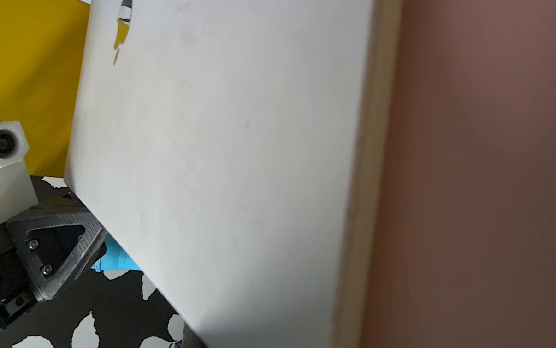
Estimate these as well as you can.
depth offset the spot at pixel (128, 337) relative to the spot at pixel (210, 27): 68.8 cm
depth offset the spot at pixel (194, 176) relative to the spot at pixel (466, 87): 3.4 cm
depth offset the spot at pixel (137, 167) relative to the spot at pixel (254, 282): 5.0 cm
